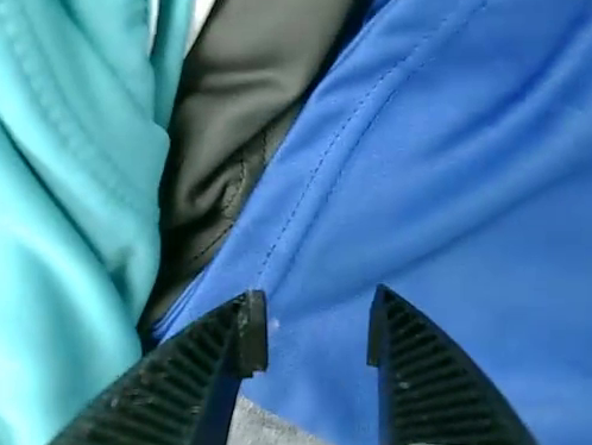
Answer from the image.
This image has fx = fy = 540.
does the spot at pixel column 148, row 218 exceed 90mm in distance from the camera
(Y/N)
Y
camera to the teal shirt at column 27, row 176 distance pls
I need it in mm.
104
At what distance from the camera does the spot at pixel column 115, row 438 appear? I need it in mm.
83
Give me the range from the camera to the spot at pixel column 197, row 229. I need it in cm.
15.3
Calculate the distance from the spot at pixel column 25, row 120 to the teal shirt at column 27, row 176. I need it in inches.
0.5
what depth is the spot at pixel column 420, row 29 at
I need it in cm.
12.5
